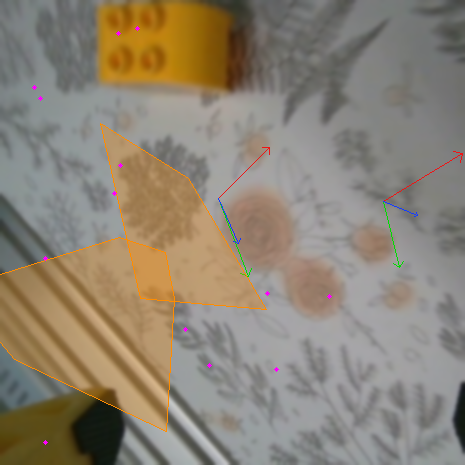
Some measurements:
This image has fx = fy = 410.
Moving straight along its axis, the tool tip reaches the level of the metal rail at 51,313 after 16.1 centimeters.
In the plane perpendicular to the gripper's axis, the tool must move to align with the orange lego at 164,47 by 4.9 centimeters to the left and 7.7 centimeters up.
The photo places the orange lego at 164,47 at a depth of 16.5 centimeters.
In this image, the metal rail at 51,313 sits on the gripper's left.
